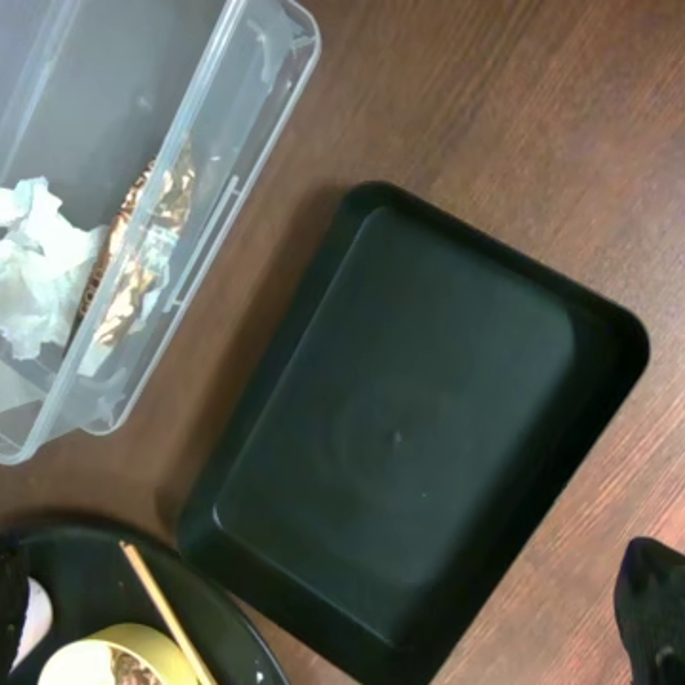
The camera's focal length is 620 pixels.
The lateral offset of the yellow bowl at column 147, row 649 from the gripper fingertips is 11.9 cm left.
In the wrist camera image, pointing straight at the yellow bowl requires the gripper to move down.
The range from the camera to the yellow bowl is 42.2 cm.
